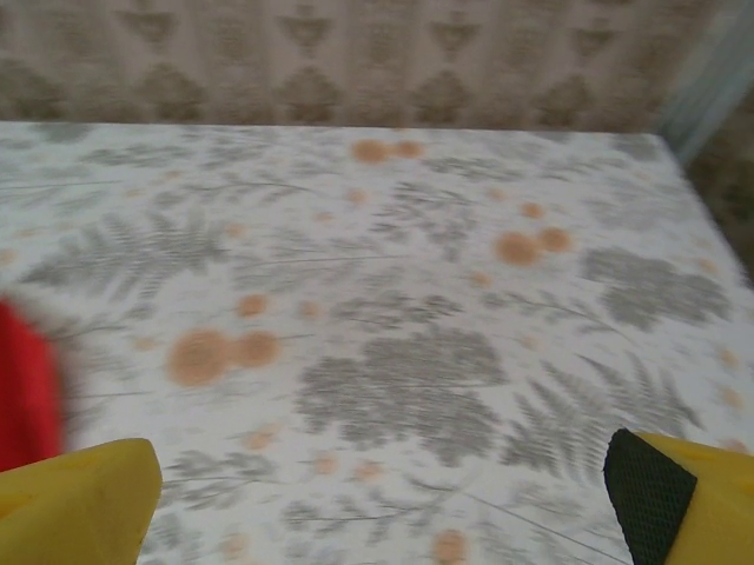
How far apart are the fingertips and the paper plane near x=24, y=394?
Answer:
about 31.1 cm
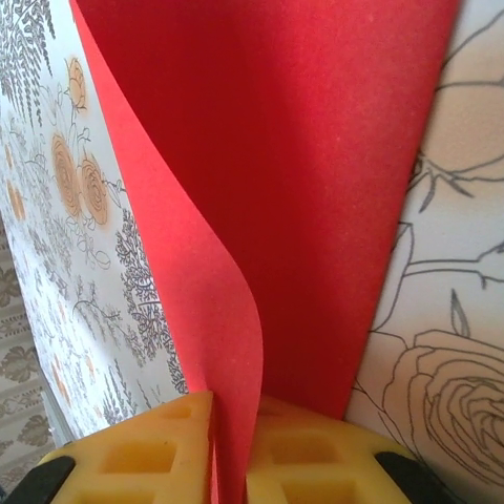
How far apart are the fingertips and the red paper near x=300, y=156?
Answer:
about 5.9 cm
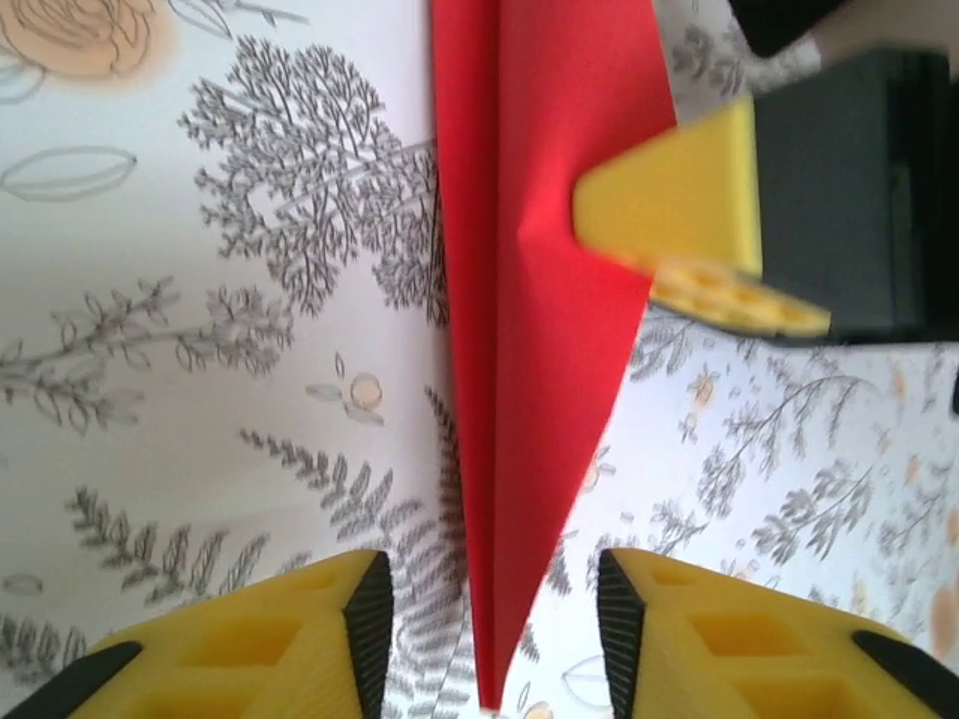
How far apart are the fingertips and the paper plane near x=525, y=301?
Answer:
about 5.8 cm
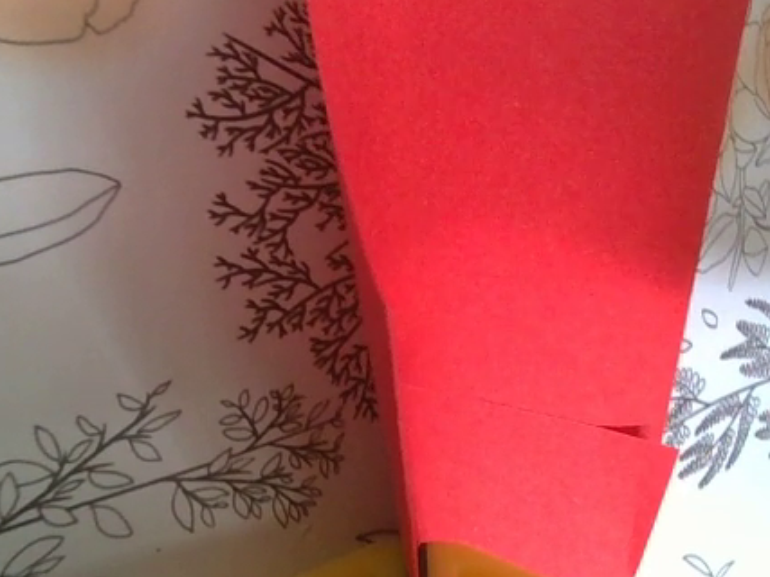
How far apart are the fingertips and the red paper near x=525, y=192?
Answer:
about 5.7 cm
